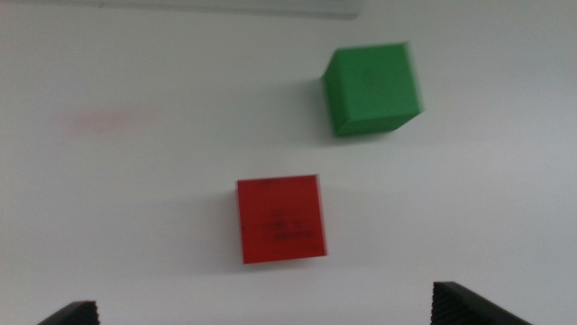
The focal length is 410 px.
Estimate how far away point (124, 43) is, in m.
0.30
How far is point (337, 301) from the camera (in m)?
0.29
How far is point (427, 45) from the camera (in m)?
0.32
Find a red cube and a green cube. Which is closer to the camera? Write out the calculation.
Red cube: at (280, 219), depth ≈ 23.7 cm
Green cube: at (372, 88), depth ≈ 26.2 cm
Depths: 23.7 < 26.2
Closer to the camera: red cube
